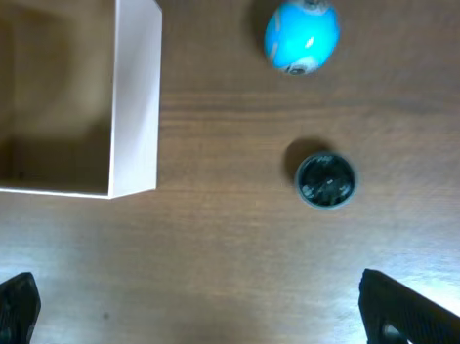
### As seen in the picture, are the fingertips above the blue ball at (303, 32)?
No.

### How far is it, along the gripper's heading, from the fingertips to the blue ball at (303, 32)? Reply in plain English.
The blue ball at (303, 32) lies ahead of the gripper tips, along the gripper axis, by 201mm.

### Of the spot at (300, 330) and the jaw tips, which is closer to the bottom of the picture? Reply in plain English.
The spot at (300, 330) is nearer the bottom of the picture than the jaw tips.

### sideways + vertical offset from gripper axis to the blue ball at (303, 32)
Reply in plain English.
Pointing the fingers straight at the blue ball at (303, 32) calls for a shift of 87mm to the right and 70mm up.

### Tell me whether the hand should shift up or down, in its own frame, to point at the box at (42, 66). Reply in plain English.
To aim directly at the box at (42, 66), the end effector must shift, in its own frame, up.

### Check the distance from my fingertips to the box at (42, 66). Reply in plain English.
The separation between the fingertips and the box at (42, 66) measures 359mm.

